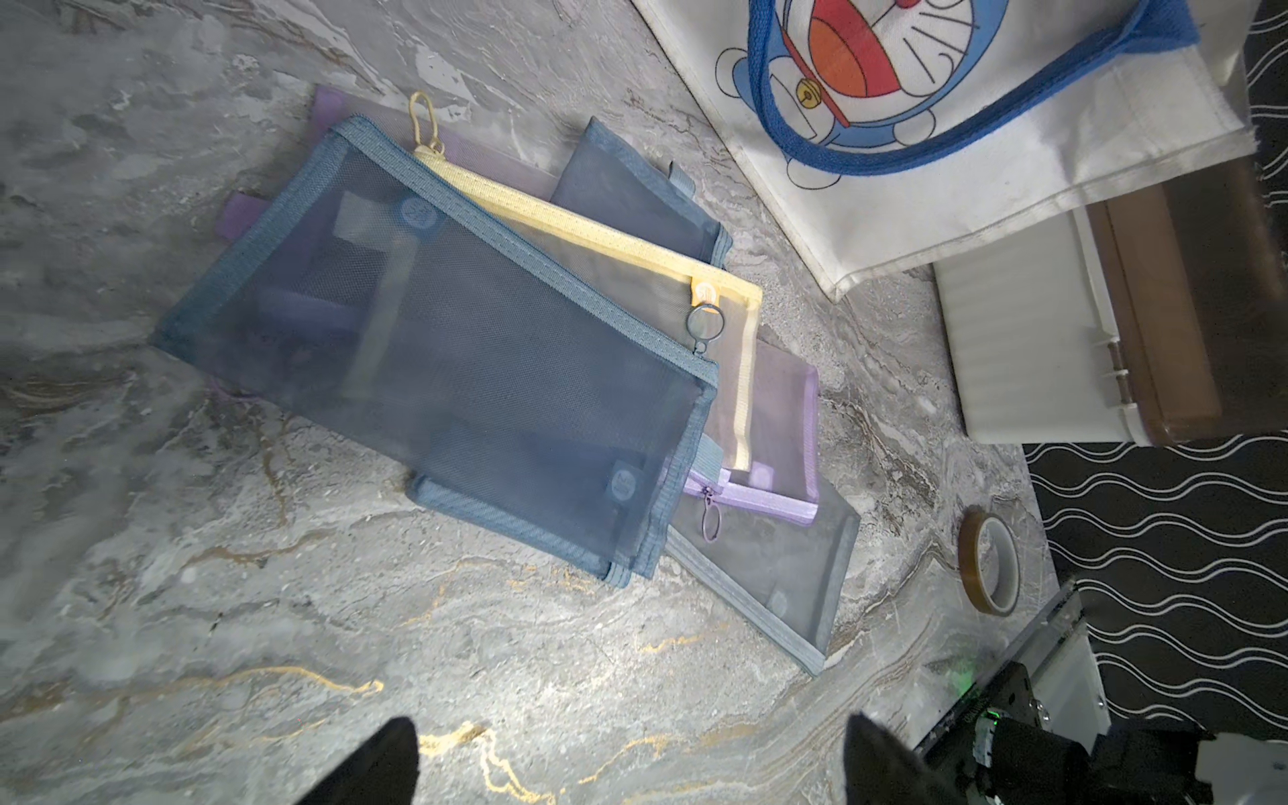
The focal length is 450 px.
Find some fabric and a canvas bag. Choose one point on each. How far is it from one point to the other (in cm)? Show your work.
Fabric: pixel (382, 311), depth ≈ 20.3 cm
Canvas bag: pixel (1129, 127), depth ≈ 22.0 cm
Difference in the image plane ≈ 36.6 cm
Depth difference = 22.0 - 20.3 = 1.7 cm
Straight-line distance = sqrt(difference in the image plane^2 + depth difference^2) = sqrt(36.6^2 + 1.7^2) = 36.6 cm
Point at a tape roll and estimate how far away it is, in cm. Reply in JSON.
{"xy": [986, 529], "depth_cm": 44.3}
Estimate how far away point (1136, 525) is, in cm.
47.9
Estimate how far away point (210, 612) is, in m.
0.174
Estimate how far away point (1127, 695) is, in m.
0.499
